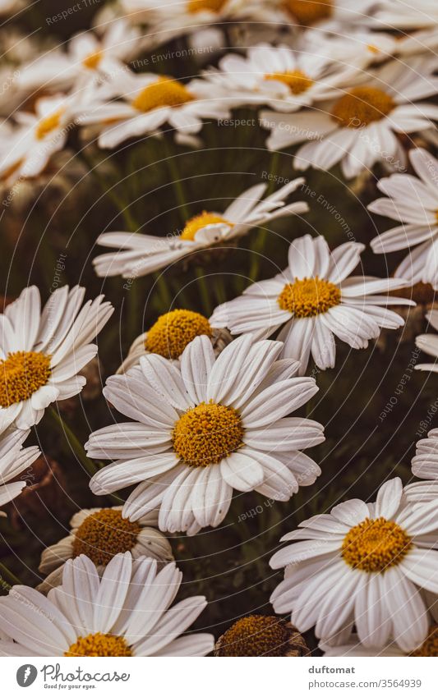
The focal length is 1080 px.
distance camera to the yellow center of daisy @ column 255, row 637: 203mm.
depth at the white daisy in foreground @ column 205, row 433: 204mm.
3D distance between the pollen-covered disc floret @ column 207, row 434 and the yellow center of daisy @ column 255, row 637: 39mm.
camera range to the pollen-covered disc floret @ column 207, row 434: 204mm.
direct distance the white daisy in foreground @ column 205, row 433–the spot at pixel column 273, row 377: 17mm.
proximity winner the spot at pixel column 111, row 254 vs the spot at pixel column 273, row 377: The spot at pixel column 273, row 377.
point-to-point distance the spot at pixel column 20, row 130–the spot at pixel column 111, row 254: 51mm.
